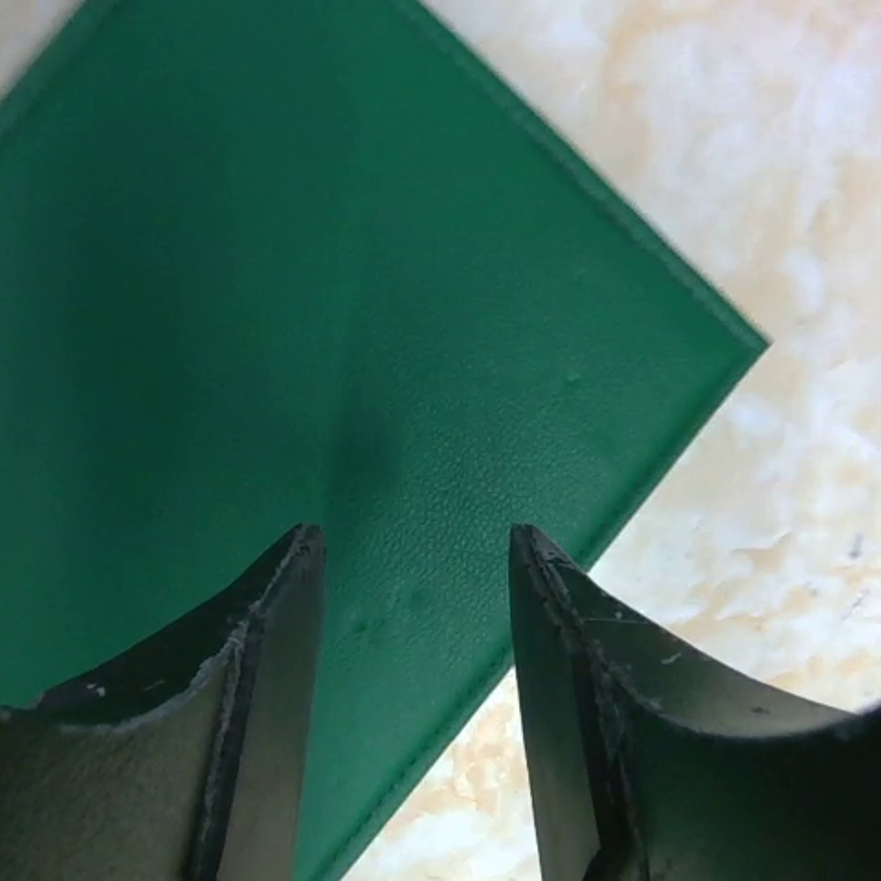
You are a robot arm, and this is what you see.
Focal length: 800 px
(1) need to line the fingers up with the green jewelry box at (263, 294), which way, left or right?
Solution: left
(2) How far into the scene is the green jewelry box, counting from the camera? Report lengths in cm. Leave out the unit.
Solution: 17.8
